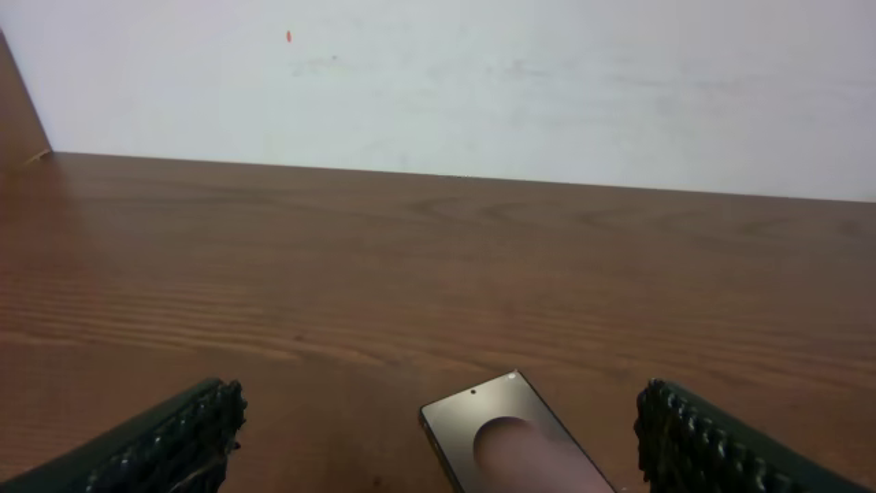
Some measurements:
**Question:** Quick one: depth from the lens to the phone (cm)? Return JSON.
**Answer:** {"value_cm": 25.7}

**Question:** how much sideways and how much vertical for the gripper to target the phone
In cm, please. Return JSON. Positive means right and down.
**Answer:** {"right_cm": 3.8, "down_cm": 14.6}

